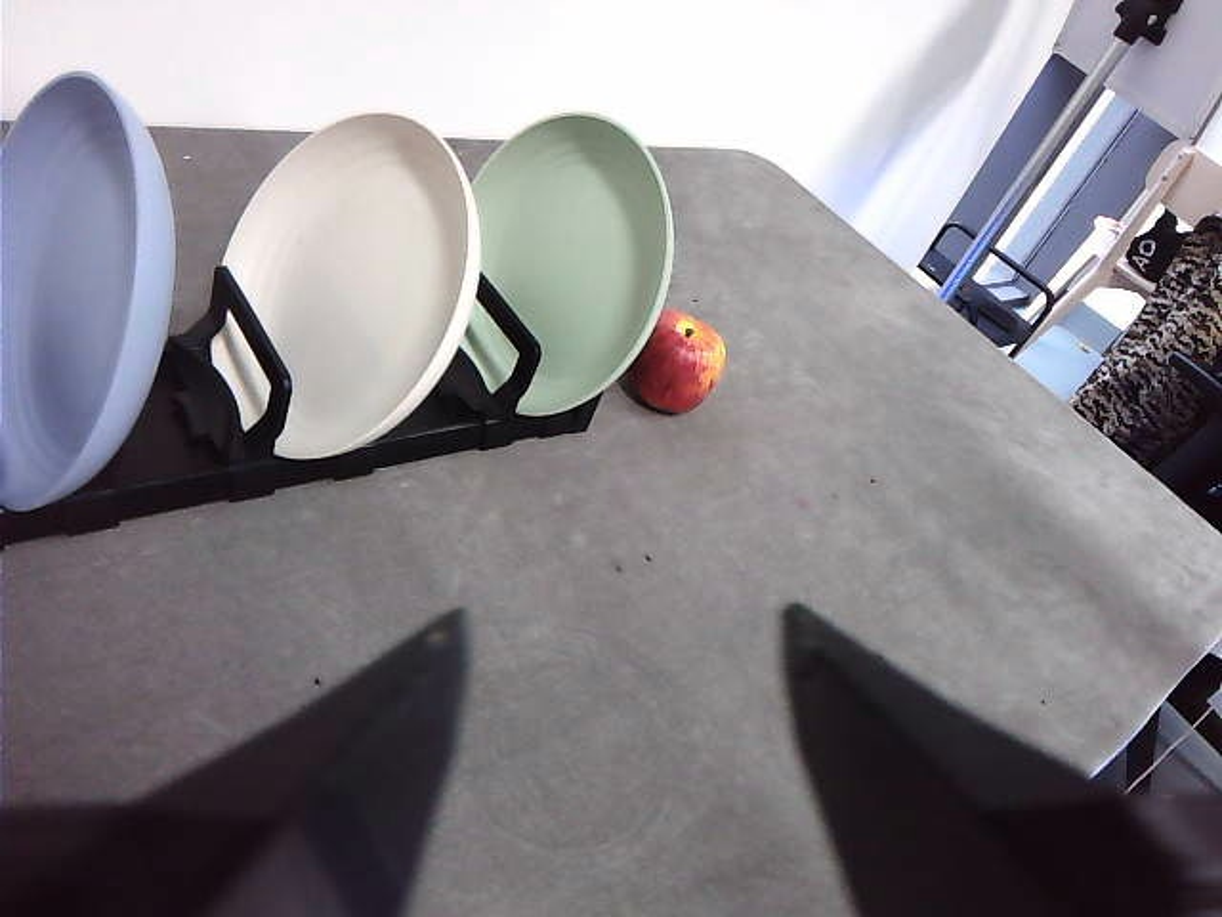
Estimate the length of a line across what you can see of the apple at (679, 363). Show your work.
Actual size: about 7.4 cm
Endpoints: (655, 407), (703, 323)
Size in the image = sqrt((703 - 655)^2 + (407 - 323)^2) = 97 px
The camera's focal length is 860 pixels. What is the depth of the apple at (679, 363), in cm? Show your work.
Distance from the camera = focal length * actual size / size in the image = 860 * 7.4 / 97 = 65.6 cm
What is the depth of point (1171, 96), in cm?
116.5
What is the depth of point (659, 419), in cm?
67.2
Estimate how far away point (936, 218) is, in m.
1.72
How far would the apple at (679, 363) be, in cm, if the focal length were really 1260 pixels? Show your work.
Distance from the camera = focal length * actual size / size in the image = 1260 * 7.4 / 97 = 96.1 cm
